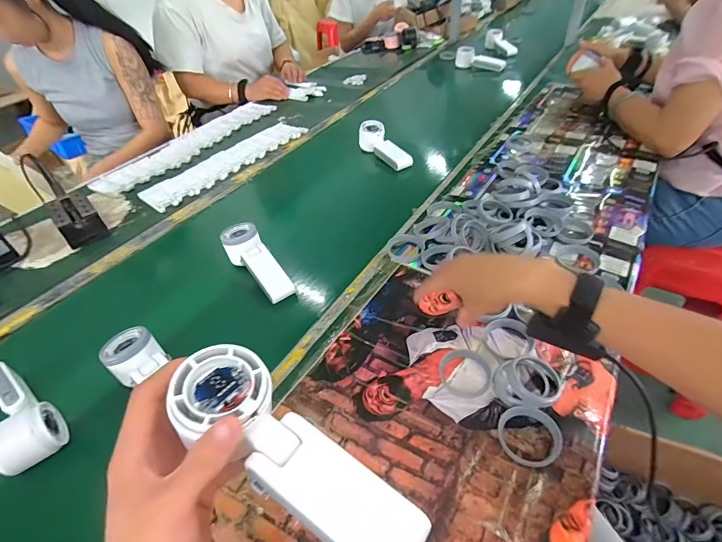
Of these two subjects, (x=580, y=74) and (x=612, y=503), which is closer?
(x=612, y=503)

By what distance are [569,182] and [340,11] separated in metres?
1.529

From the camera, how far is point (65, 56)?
1016 millimetres

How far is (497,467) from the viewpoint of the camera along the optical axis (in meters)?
0.383

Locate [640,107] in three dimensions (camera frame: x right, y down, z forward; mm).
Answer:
(573, -334, 800)

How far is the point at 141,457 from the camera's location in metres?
0.210

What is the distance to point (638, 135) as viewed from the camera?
0.822 meters

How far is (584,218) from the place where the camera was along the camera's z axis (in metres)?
0.670

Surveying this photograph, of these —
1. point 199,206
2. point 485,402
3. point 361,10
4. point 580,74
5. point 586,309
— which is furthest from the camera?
point 361,10

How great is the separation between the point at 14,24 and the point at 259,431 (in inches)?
45.79

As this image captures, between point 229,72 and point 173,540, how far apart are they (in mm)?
1376

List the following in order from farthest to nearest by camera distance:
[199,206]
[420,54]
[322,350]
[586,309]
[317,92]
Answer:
[420,54]
[317,92]
[199,206]
[322,350]
[586,309]

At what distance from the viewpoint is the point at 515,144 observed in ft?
2.765

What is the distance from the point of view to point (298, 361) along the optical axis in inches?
19.70

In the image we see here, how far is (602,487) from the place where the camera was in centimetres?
83.1

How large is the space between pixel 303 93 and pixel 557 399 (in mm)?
1113

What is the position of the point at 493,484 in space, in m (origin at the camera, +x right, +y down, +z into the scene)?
(0.126, 0.203, 0.373)

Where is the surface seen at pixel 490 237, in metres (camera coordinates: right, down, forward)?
(0.201, -0.053, 0.609)

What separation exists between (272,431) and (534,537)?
0.266 meters

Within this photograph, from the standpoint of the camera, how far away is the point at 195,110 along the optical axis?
1408mm

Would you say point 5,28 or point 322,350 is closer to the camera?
point 322,350

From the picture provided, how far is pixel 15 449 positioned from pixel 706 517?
46.73 inches

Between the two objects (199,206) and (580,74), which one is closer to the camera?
(199,206)
